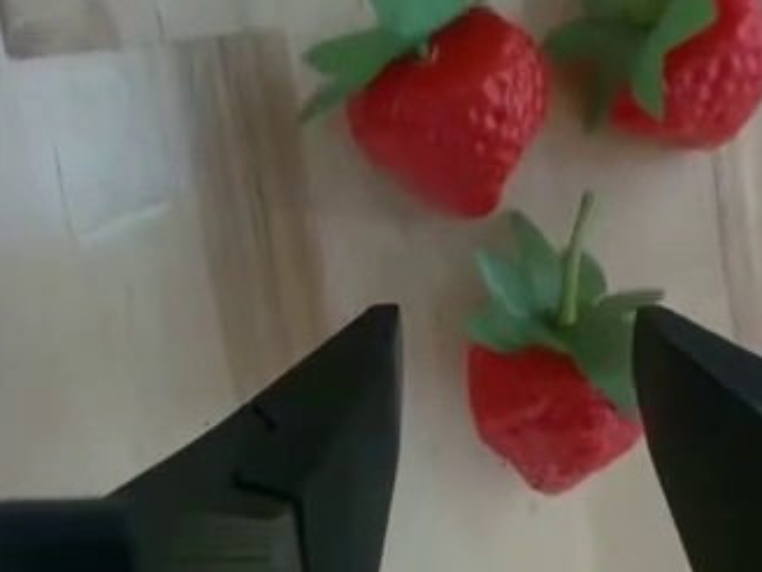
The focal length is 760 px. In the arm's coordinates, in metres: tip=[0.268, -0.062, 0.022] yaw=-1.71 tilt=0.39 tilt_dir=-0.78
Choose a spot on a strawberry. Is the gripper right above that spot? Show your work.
Strawberry: at (537, 384)
Going straight down, the gripper lands at: (495, 310)
Gap right in the picture ≈ 0.006 m
Gap up in the picture ≈ -0.011 m
Picture right, in the arm's axes = (cos(yaw), sin(yaw)) = (cos(-1.71), sin(-1.71)) = (-0.139, -0.990)
Picture up, in the arm's axes = (-sin(yaw), cos(yaw)) = (0.990, -0.139)
Move = gap right × picture right + gap up × picture up = 0.006 × (-0.139, -0.990) + (-0.011) × (0.990, -0.139) = (-0.012, -0.004) m
New position = tip + move = (0.268, -0.062) + (-0.012, -0.004) = (0.256, -0.066) m
Length of the move = √((-0.012)² + (-0.004)²) = 0.013 m
Lined up (within 0.02 m)? 0.013 < 0.02, so yes
